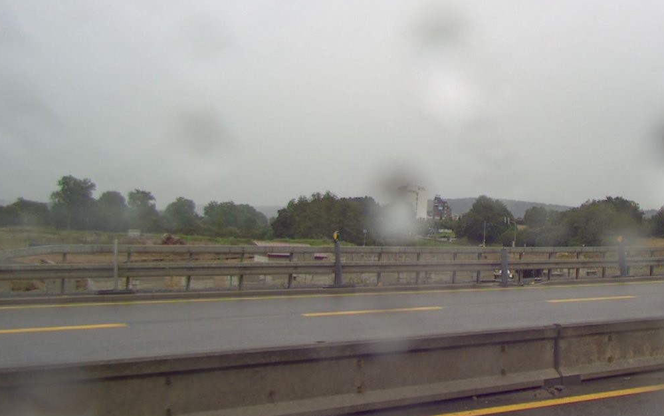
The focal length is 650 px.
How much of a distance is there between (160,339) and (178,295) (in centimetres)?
597

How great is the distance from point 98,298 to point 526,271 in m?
14.2

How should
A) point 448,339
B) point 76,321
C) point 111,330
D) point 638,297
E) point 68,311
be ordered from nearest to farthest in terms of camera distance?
point 448,339
point 111,330
point 76,321
point 68,311
point 638,297

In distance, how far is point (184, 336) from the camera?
364 inches

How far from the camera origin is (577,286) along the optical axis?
16.6 meters

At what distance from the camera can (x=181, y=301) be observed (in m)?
13.6

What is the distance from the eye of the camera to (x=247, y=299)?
1414 centimetres

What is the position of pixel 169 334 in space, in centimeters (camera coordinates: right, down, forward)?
(-216, 166, 935)

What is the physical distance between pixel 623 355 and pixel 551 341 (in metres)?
0.94

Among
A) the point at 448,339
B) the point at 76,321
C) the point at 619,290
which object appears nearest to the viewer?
the point at 448,339

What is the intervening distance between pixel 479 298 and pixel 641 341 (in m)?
6.84

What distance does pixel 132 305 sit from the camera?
12.9 meters

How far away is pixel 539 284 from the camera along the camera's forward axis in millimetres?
17417

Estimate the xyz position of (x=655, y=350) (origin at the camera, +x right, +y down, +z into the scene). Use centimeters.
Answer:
(363, 154, 686)

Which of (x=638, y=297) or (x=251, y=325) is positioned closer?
(x=251, y=325)

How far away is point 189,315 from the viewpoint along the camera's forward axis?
37.9 ft

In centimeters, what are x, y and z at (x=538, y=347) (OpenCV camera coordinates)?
(204, 132, 622)

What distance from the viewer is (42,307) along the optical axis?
12759mm

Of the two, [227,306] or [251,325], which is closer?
[251,325]

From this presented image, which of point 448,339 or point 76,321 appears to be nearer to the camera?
point 448,339

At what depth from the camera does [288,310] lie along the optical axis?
39.0 ft

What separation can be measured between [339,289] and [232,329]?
7440 millimetres

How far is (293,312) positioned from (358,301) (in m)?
1.90
